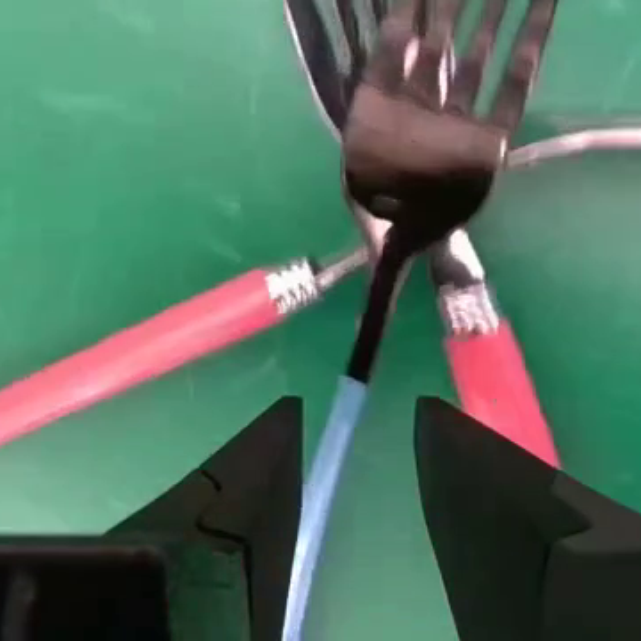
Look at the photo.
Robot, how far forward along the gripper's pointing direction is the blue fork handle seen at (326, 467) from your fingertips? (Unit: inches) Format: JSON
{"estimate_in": 0.5}
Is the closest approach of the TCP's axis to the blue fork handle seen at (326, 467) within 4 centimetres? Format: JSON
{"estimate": true}
